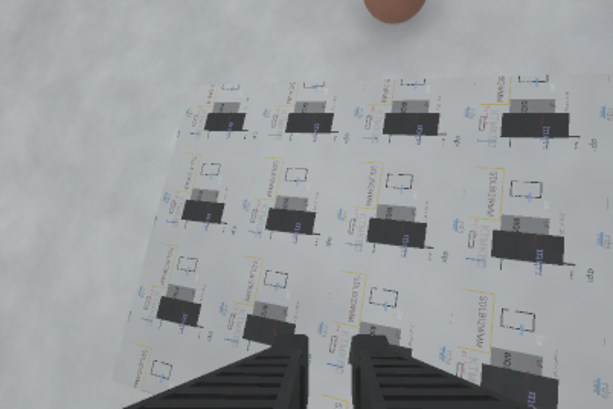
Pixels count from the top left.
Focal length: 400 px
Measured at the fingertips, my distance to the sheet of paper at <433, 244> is five inches.
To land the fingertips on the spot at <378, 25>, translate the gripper one inch to the right, six inches up and six inches forward.
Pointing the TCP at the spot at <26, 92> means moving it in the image up.
